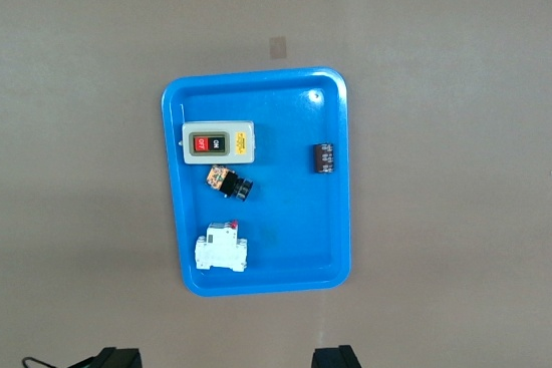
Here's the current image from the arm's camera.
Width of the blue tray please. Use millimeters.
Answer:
264 millimeters
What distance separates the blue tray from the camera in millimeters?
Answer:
620 millimeters
